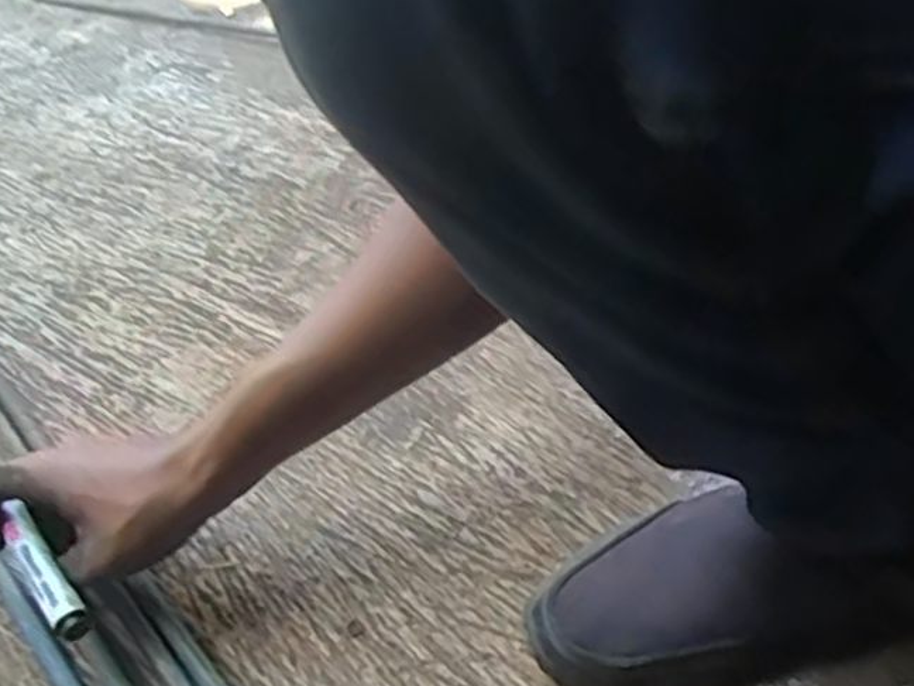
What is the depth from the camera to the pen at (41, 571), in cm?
44.8
